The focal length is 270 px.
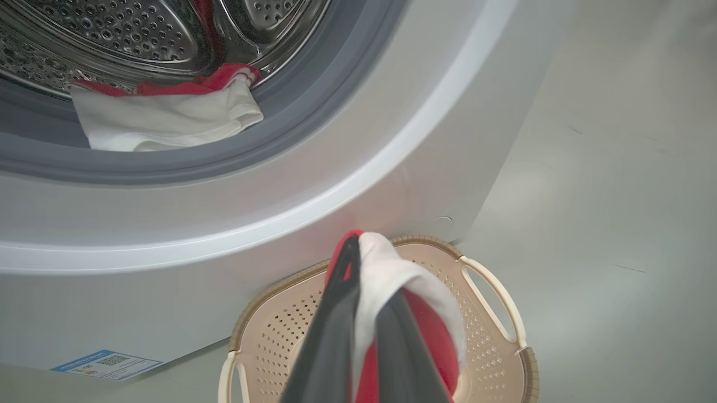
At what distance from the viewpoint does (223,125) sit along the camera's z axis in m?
0.20

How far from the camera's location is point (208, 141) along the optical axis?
19.9cm
